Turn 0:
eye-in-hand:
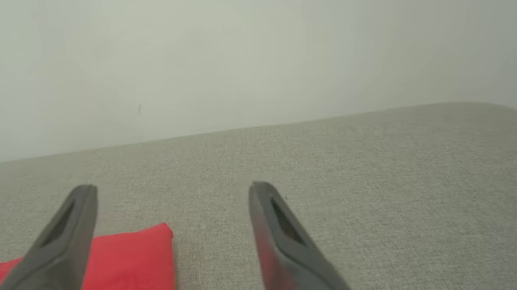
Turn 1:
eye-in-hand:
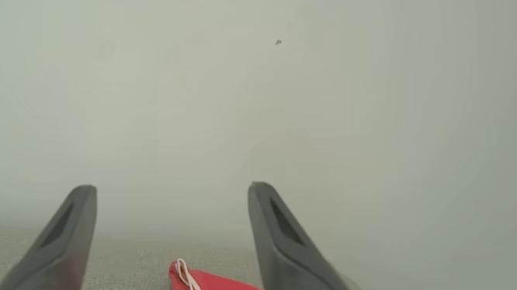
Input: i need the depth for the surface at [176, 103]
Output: about 456mm
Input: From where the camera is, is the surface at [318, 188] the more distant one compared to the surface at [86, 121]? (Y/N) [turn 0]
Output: N
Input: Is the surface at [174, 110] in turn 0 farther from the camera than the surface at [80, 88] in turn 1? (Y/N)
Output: Y
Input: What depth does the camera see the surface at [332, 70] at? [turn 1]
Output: about 485mm
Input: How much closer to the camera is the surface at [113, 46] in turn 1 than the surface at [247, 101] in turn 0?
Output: 218mm
